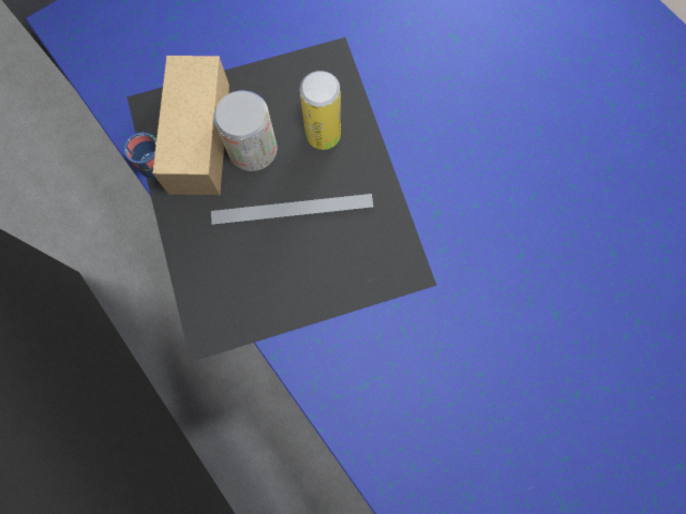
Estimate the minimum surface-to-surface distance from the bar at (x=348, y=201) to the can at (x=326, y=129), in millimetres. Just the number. 79
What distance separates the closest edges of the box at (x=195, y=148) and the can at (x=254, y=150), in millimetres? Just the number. 7
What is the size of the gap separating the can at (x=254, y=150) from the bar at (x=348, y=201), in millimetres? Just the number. 56
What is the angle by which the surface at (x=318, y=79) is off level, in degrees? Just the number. 0
